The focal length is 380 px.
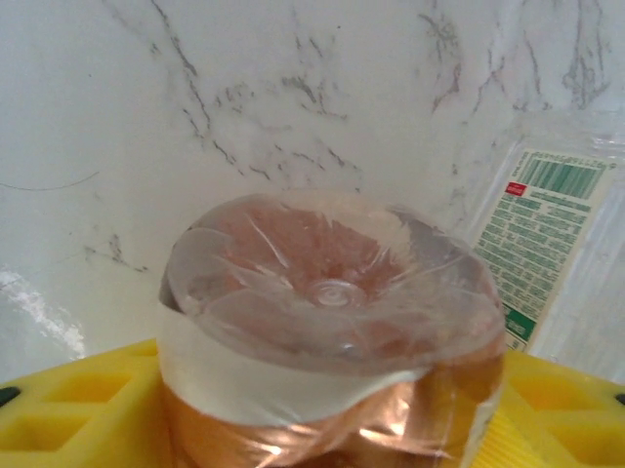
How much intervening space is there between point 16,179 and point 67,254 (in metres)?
0.019

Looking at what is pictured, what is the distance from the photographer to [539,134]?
0.126 meters

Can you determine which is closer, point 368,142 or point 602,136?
point 368,142

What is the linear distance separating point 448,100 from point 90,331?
11.6 centimetres

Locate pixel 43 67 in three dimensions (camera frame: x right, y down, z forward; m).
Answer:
(-0.055, -0.034, 0.077)

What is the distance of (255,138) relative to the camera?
96 millimetres

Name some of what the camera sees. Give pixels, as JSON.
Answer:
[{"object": "brown-labelled bottle", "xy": [332, 322]}]

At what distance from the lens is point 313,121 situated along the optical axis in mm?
99

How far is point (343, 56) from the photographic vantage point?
9.7cm

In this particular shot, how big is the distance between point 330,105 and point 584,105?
93 millimetres

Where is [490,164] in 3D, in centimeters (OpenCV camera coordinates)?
(5.8, -2.2, 12.2)

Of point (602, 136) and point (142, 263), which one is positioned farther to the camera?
point (602, 136)

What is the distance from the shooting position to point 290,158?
100mm

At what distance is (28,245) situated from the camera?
86 mm

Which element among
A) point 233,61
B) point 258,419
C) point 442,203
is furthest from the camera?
point 442,203

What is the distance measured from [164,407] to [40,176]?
2.22 inches

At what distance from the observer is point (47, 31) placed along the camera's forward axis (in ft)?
0.250

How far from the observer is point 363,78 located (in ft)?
0.330
